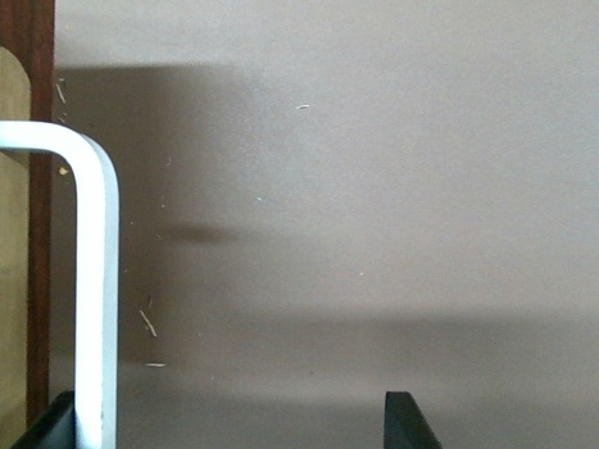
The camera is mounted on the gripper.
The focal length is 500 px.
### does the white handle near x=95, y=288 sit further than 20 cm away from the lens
no

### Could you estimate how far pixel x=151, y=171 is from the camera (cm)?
about 27.5 cm

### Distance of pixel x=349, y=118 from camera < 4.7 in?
no

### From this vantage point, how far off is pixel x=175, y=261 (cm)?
about 27.8 cm

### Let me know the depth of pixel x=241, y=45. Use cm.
about 27.0 cm

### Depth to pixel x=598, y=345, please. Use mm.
about 270 mm

